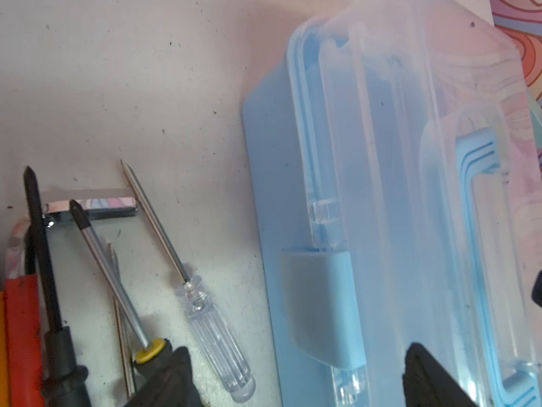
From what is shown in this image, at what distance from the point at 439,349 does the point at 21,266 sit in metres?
0.175

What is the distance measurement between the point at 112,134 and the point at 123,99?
2.0cm

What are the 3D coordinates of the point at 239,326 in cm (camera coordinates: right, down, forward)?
(-1.9, 7.2, 19.3)

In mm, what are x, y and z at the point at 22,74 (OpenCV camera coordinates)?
(-115, -57, 149)

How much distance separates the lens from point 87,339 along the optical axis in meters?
0.153

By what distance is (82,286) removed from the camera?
0.154 m

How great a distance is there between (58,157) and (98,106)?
1.24 inches

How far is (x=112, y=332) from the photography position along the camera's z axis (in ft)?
0.521

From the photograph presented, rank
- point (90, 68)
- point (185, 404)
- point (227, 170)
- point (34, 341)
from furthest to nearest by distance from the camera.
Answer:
point (227, 170) → point (90, 68) → point (34, 341) → point (185, 404)

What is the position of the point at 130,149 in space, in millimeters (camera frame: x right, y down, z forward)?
(-76, -28, 170)

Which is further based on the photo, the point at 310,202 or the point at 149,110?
the point at 149,110

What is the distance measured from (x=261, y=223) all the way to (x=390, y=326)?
0.341 feet

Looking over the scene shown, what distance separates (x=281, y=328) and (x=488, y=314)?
0.388 feet

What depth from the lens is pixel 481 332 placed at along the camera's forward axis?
0.115 m

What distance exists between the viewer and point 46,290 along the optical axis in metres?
0.137

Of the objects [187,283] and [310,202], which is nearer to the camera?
[310,202]

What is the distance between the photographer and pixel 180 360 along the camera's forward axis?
0.088m

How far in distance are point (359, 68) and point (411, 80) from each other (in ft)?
0.066

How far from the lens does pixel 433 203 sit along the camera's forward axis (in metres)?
0.109

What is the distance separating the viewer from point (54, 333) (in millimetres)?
136

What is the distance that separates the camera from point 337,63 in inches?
4.76

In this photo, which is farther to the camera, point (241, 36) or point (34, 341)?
point (241, 36)

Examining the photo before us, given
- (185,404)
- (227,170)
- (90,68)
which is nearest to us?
(185,404)
